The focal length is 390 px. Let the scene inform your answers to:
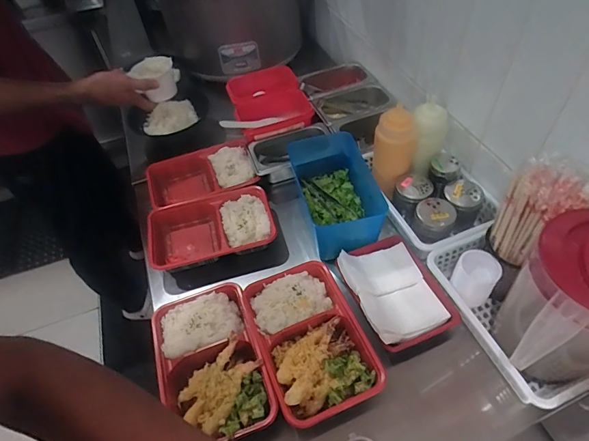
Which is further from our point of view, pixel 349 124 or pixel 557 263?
pixel 349 124

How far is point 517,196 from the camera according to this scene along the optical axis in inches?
19.12

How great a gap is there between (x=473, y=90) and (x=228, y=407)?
61.2 centimetres

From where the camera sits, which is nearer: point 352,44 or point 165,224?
point 165,224

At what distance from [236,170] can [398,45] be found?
1.426ft

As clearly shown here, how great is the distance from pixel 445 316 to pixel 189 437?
1.275 feet

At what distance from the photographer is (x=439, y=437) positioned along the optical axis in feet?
2.277

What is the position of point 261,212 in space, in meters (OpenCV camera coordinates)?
(-0.059, -0.014, 0.703)

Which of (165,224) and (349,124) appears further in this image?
(349,124)

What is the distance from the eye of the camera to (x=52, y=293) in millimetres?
1560

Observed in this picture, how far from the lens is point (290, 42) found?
105.2cm

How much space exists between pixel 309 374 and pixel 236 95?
635 millimetres

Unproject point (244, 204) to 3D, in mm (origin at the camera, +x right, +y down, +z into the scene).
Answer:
(-90, -29, 714)

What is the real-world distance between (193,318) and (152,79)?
1.567 ft

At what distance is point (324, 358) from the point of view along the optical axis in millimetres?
542

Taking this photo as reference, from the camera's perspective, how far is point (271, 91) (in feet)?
2.851

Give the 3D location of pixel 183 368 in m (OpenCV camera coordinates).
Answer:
(-0.155, 0.207, 0.546)

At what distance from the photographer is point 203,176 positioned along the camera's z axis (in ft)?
2.789

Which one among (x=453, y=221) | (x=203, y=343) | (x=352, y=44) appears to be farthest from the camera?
(x=352, y=44)

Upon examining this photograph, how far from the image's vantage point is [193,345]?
555 mm

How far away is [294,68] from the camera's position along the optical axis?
3.653ft

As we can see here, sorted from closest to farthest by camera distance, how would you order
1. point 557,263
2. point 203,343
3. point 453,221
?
point 557,263, point 203,343, point 453,221

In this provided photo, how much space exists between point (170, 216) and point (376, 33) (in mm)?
635
